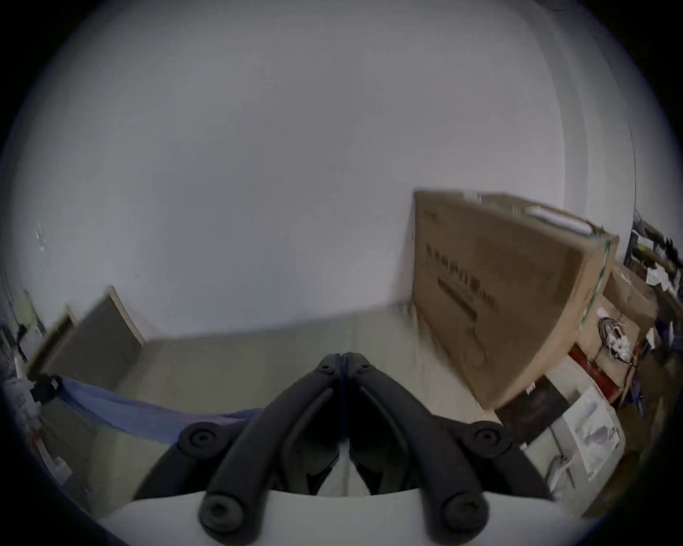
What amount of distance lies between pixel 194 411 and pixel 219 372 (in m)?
0.174

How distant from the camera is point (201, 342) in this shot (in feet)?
2.290

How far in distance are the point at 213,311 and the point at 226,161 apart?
61.5 centimetres

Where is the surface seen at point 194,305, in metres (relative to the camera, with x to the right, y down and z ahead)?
(-0.649, 0.142, 0.735)

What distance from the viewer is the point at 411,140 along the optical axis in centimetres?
58.5

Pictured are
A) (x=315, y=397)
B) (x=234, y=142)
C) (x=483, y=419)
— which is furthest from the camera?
(x=234, y=142)

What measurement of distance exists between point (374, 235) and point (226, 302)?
660mm

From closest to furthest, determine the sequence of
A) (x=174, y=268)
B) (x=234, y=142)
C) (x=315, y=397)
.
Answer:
(x=315, y=397) < (x=234, y=142) < (x=174, y=268)

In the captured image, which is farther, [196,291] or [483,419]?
[196,291]

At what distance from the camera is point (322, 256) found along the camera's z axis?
0.744 metres

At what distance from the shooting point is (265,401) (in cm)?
48.3

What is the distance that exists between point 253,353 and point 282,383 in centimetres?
18.4

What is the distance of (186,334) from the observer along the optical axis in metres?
0.747

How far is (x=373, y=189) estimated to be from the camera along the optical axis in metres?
0.657

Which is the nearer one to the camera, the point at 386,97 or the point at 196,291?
the point at 386,97

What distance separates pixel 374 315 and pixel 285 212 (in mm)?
513

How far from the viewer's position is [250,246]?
673mm

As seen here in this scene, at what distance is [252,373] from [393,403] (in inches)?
26.09

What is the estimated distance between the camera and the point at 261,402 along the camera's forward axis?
481 mm

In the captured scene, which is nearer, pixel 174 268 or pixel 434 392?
pixel 434 392

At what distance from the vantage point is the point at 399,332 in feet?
2.273

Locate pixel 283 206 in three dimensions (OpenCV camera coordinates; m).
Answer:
(-0.194, -0.222, 0.632)

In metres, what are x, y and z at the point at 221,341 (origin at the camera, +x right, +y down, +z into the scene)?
(-0.494, 0.281, 0.707)
